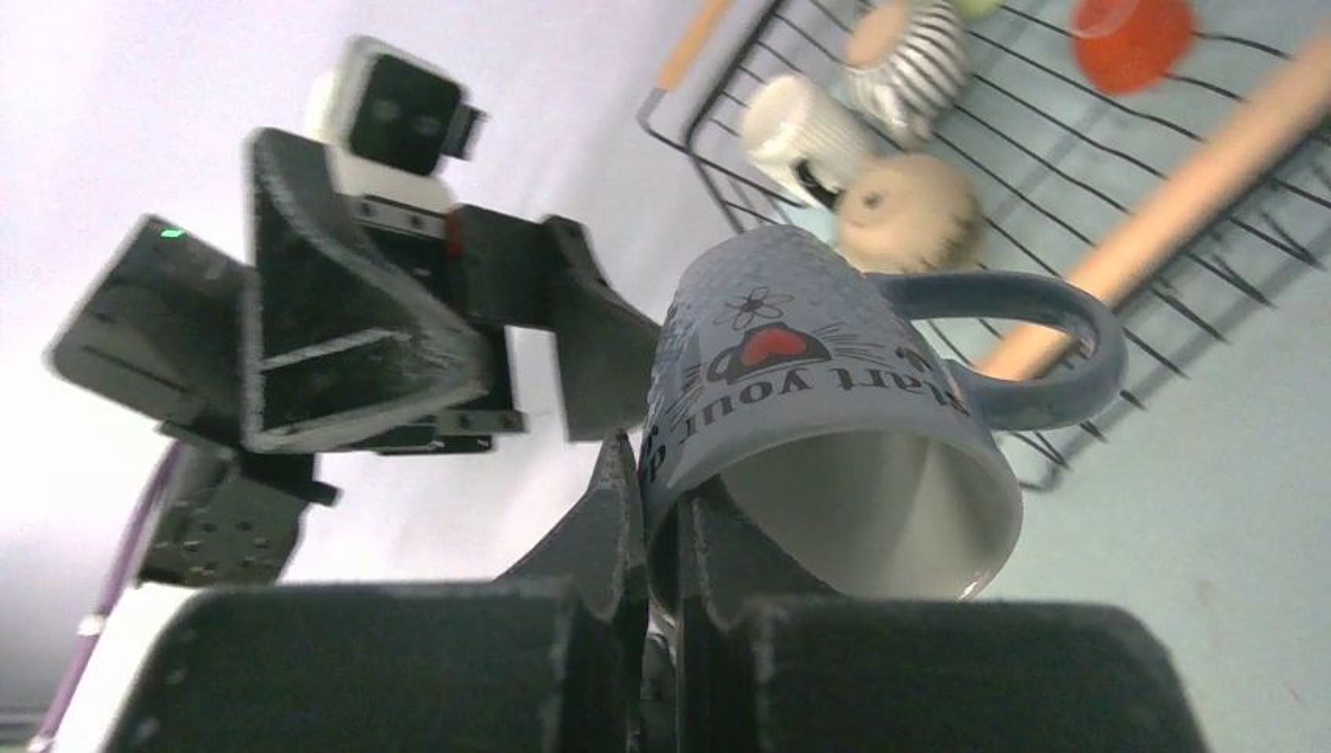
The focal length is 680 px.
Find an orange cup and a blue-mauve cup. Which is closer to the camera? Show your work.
Orange cup: pixel (1129, 32), depth ≈ 40.7 cm
Blue-mauve cup: pixel (810, 408), depth ≈ 10.4 cm
Comparison: 10.4 < 40.7
Closer to the camera: blue-mauve cup
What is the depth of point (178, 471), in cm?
30.0
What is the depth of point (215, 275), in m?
0.260
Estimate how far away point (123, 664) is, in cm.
31.9
